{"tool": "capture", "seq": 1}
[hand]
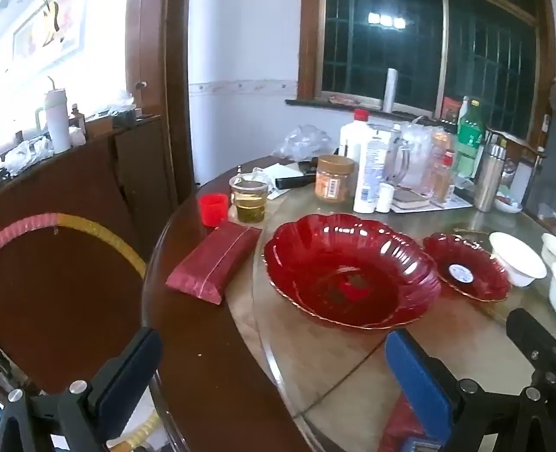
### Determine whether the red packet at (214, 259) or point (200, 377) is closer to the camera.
point (200, 377)

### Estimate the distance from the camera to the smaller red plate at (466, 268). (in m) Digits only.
0.335

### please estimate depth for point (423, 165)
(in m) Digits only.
0.560

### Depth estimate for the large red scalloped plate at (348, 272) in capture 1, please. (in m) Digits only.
0.323

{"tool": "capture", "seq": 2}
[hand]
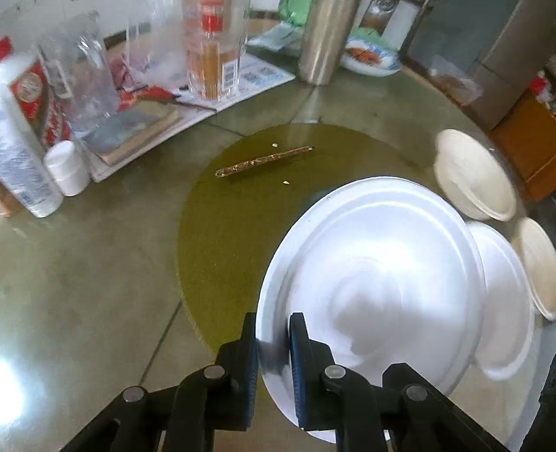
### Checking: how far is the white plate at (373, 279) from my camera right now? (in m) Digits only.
0.141

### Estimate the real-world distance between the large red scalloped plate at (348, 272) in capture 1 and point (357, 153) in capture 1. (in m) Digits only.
0.257

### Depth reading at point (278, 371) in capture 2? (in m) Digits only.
0.098

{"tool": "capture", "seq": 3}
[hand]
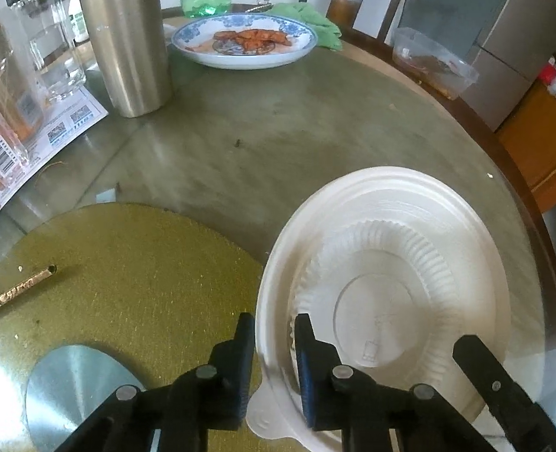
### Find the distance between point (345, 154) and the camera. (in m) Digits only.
0.221

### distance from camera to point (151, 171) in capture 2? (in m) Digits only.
0.261

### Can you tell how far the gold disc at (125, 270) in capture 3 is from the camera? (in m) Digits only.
0.145

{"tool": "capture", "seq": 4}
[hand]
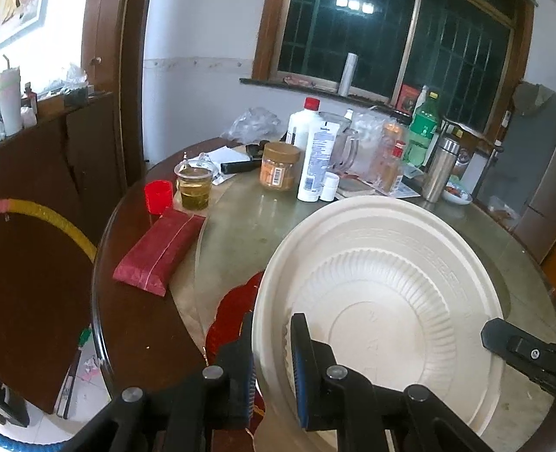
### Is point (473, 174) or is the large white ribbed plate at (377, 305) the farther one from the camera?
point (473, 174)

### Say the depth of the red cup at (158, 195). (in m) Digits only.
0.431

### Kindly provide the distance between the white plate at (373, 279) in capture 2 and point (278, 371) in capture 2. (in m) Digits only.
0.075

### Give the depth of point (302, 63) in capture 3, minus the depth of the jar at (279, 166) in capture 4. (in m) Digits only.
-0.191

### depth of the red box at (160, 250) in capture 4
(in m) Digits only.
0.346

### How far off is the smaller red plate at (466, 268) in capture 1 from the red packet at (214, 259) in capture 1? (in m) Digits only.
0.381

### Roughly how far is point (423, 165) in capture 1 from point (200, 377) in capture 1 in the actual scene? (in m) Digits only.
0.617

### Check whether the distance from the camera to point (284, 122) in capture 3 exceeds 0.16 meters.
Yes.

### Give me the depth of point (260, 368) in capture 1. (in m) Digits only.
0.239

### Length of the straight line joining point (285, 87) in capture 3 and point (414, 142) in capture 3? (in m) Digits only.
0.149

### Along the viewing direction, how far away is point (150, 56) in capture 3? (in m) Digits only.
0.168

